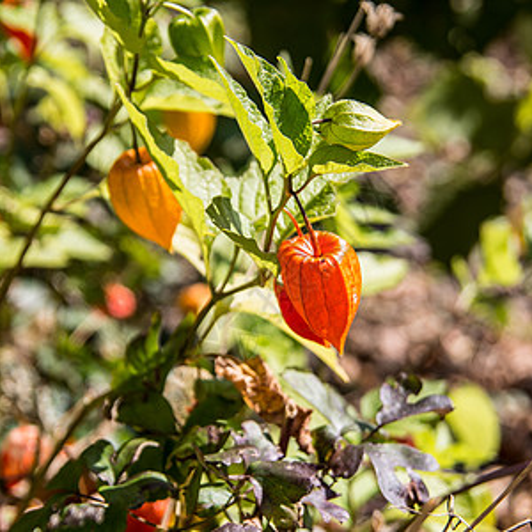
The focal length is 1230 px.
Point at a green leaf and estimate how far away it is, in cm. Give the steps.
Pixel: (169, 169)
Edges: (117, 84), (208, 247)
Span in the image = √((208 − 117)² + (247 − 84)²) = 187 px
Real span ≈ 7.6 cm
Depth = focal length × real span / span in the image = 1230 × 7.6 / 187 = 50.0 cm
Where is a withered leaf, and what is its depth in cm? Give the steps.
Pixel: (266, 398)
Edges: (217, 357), (311, 440)
Span in the image = √((311 − 217)² + (440 − 357)²) = 125 px
Real span ≈ 5.7 cm
Depth = focal length × real span / span in the image = 1230 × 5.7 / 125 = 56.1 cm
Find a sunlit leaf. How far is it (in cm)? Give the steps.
Pixel: (348, 160)
Edges: (309, 160), (403, 164)
Span in the image = √((403 − 309)² + (164 − 160)²) = 94 px
Real span ≈ 3.7 cm
Depth = focal length × real span / span in the image = 1230 × 3.7 / 94 = 48.4 cm
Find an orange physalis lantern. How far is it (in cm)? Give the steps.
Pixel: (320, 286)
Edges: (309, 226), (327, 344)
Span in the image = √((327 − 309)² + (344 − 226)²) = 119 px
Real span ≈ 4.7 cm
Depth = focal length × real span / span in the image = 1230 × 4.7 / 119 = 48.6 cm
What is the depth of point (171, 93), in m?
0.58
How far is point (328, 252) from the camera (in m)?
0.48
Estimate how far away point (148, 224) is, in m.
0.54
